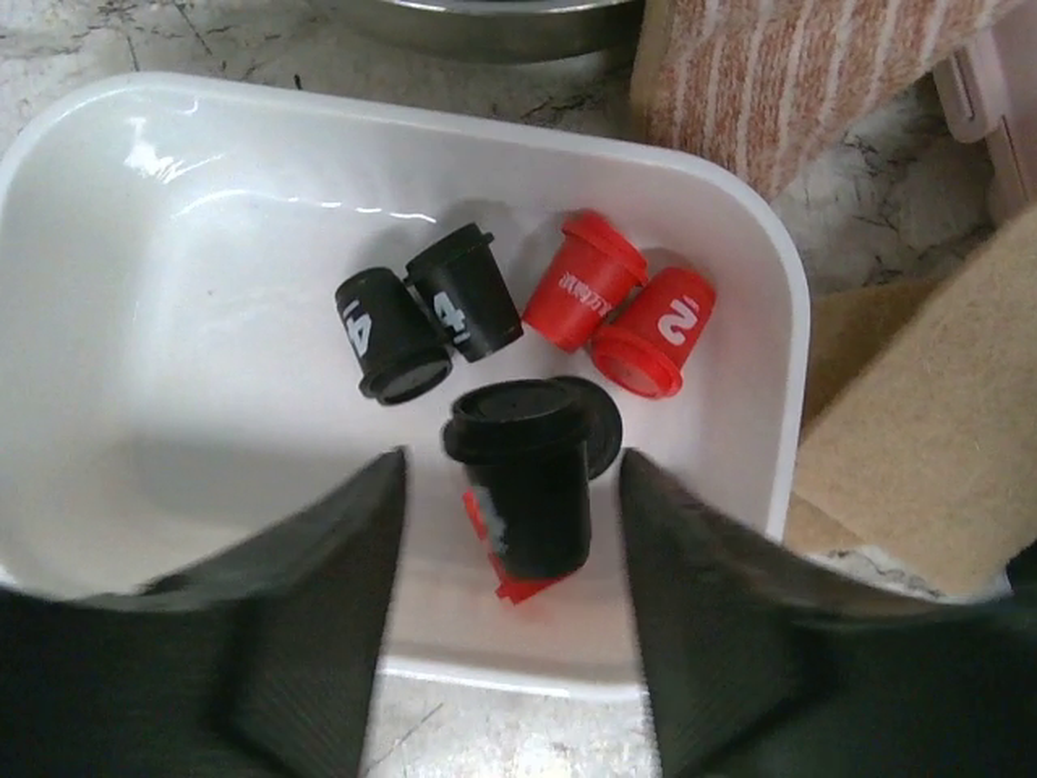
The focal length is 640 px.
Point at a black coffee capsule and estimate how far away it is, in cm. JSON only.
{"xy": [401, 352], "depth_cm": 21.4}
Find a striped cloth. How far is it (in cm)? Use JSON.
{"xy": [751, 85], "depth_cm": 21.3}
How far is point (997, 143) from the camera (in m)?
0.221
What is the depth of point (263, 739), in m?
0.070
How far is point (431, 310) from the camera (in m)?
0.226
